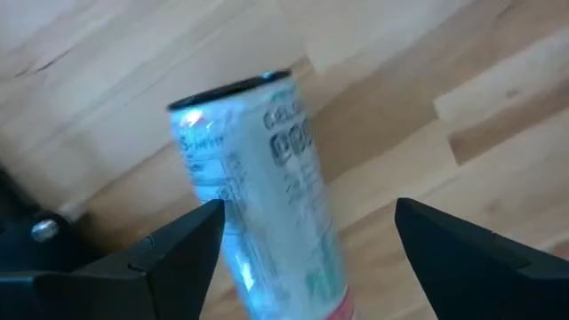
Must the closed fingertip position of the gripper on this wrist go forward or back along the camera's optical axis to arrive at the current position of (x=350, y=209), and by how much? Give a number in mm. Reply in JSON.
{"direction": "forward", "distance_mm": 65}

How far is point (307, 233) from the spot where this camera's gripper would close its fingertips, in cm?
1.8

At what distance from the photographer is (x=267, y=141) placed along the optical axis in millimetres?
109

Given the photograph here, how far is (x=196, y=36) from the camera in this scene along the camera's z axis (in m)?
0.140

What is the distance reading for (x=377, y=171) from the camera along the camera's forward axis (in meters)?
0.167

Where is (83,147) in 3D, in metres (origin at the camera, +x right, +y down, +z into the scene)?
(-0.112, -0.009, 0.157)

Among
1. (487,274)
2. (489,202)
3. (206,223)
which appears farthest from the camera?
(489,202)

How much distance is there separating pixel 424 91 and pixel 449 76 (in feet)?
0.047

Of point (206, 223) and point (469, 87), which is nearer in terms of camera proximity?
point (206, 223)

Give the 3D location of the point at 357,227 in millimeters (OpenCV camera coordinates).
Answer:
(44, 40, 179)

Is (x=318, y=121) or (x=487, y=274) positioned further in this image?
(x=318, y=121)

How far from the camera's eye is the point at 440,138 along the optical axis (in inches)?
6.34

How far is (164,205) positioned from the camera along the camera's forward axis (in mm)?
171

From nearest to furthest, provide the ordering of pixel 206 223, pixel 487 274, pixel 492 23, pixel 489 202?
pixel 487 274 < pixel 206 223 < pixel 492 23 < pixel 489 202

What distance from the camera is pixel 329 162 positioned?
0.164m

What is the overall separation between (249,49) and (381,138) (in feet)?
0.279

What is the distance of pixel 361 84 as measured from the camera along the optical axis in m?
0.150

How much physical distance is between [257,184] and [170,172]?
0.077m

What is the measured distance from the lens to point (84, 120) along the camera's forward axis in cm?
15.2

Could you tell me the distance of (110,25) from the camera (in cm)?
13.7

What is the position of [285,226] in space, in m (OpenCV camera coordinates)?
(0.000, 0.026, 0.118)

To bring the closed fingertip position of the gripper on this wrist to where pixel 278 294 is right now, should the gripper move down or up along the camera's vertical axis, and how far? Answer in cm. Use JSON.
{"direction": "down", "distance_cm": 3.8}

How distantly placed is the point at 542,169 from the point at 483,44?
0.284 feet

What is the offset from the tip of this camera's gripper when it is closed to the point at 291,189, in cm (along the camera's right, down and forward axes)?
(-0.8, -0.8, 0.8)

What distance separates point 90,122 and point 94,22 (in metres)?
0.050

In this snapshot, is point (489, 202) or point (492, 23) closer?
point (492, 23)

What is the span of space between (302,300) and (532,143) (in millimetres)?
156
